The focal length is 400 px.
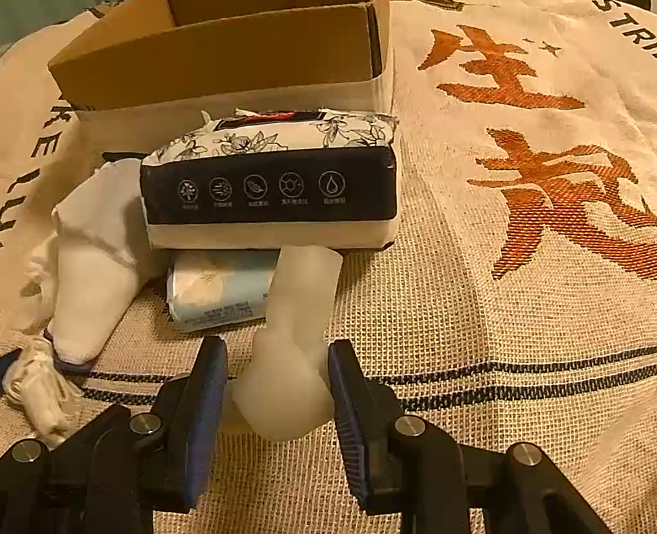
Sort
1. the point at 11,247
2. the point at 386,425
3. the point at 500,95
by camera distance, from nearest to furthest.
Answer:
the point at 386,425
the point at 11,247
the point at 500,95

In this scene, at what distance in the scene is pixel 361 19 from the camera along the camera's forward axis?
16.6 centimetres

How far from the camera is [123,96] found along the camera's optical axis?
20.9 centimetres

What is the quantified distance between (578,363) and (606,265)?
0.062m

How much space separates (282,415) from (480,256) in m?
0.118

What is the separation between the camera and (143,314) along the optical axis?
7.64 inches

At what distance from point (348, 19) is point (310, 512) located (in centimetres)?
21.5

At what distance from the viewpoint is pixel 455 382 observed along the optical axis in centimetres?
14.7

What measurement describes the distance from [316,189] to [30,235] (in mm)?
260

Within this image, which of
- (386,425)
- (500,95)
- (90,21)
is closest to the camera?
(386,425)

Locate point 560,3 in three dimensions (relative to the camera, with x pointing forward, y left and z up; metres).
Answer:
(0.397, -0.341, 0.353)

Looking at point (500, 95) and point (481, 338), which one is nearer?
point (481, 338)

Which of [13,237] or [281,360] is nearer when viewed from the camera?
[281,360]

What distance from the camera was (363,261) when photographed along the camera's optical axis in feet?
0.618

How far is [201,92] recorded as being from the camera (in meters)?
0.205

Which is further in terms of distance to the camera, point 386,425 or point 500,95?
point 500,95

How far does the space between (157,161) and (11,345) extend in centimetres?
14.4

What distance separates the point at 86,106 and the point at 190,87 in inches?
3.33

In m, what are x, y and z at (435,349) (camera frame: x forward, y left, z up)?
(0.156, -0.044, -0.033)

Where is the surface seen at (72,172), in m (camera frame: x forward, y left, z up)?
(0.296, 0.226, 0.083)

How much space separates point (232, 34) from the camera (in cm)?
17.6

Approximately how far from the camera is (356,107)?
211 millimetres

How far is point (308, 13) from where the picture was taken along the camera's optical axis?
6.51 inches
